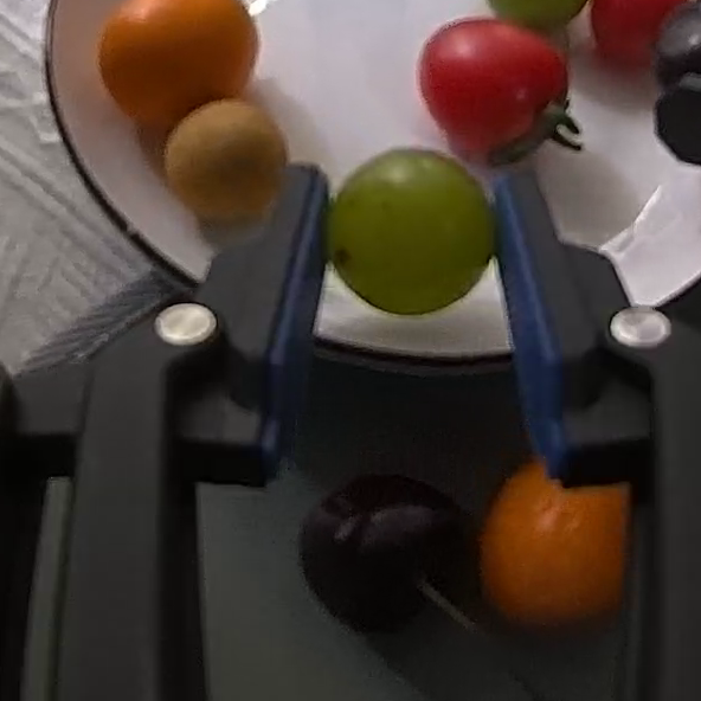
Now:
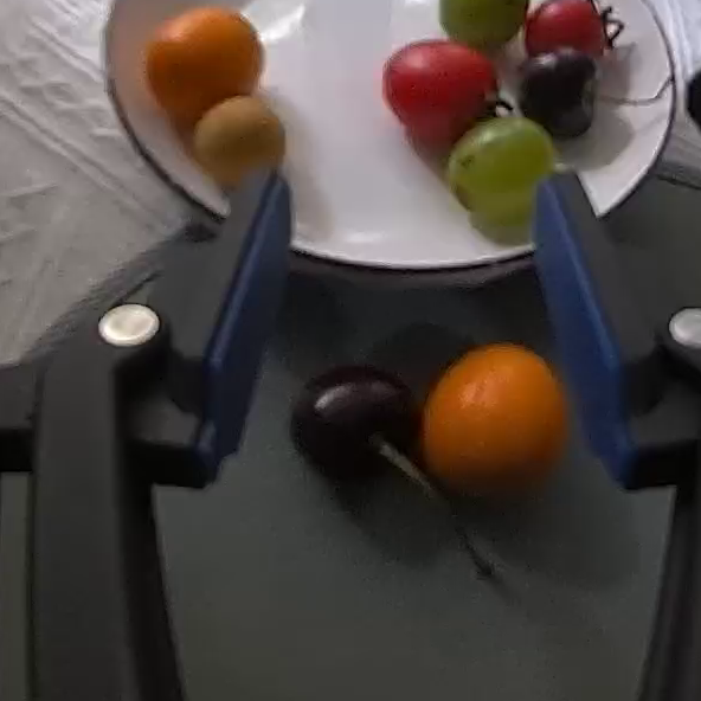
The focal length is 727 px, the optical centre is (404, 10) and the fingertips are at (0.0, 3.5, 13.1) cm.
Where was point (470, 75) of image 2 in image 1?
[532, 64]
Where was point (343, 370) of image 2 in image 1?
[371, 482]
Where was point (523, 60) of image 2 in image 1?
[589, 45]
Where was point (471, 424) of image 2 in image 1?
[550, 568]
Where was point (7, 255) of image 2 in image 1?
out of view
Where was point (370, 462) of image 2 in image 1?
[409, 604]
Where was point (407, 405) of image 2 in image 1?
[458, 532]
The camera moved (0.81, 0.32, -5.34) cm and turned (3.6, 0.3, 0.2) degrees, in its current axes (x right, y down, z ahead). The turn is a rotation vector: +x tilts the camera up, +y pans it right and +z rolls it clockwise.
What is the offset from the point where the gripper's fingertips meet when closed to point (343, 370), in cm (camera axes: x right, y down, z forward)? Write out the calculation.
Same point in image 1: (371, 482)
Lens distortion: too large to triangulate
Depth by eye ≈ 14.9 cm
Right of the camera ≈ -1.4 cm
Down from the camera ≈ 8.1 cm
Offset = (right, down, depth) - fingertips = (-1.4, 8.1, 14.9) - (0.0, 3.5, 13.1) = (-1.4, 4.6, 1.8) cm
Between the fingers? no
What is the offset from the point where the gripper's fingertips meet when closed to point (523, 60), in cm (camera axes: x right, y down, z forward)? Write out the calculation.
Same point in image 1: (589, 45)
Lens distortion: small
With the camera's turn undone = (589, 45) rotated by (-3.6, -0.3, -0.2) degrees = (586, 90)
Shift in x = 586 - 523 = 63 px
Pixels from centre = 586 - 404 = 182 px
Depth = (focal length * move right - pixels from centre * move ahead) / shift = (727 * 0.81 - 182 * (-5.34)) / 63 = (588.87 - (-971.88)) / 63 = 1560.75 / 63 = 24.8 cm
Right of the camera = (x - centre x) * depth / focal length = (523 - 404) * 24.8 / 727 = 4.1 cm
Down from the camera = (y - centre y) * depth / focal length = (60 - 10) * 24.8 / 727 = 1.7 cm
Offset = (right, down, depth) - fingertips = (4.1, 1.7, 24.8) - (0.0, 3.5, 13.1) = (4.1, -1.8, 11.7) cm
Between the fingers? no
